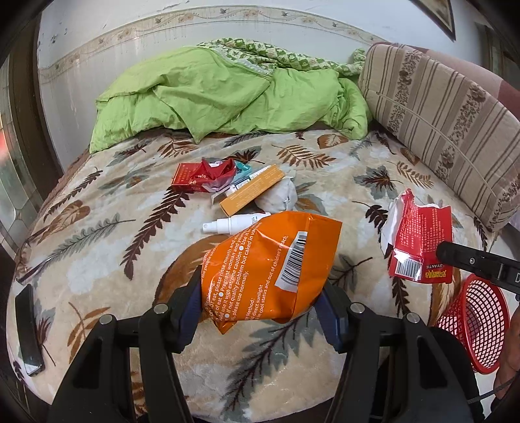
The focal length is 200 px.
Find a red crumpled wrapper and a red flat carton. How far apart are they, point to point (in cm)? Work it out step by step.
Red crumpled wrapper: pixel (214, 174), depth ≈ 33.2 cm
Red flat carton: pixel (185, 177), depth ≈ 35.6 cm
Difference across the image ≈ 6.3 cm
Depth difference = 35.6 − 33.2 = 2.4 cm
Distance = √(difference across the image² + depth difference²) = √(6.3² + 2.4²) = 6.7 cm
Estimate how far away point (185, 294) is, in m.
0.09
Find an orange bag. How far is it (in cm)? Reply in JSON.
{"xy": [269, 266], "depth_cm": 8.9}
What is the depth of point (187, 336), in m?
0.07
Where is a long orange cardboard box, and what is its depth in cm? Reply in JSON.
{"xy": [252, 190], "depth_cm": 28.3}
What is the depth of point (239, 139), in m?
0.57
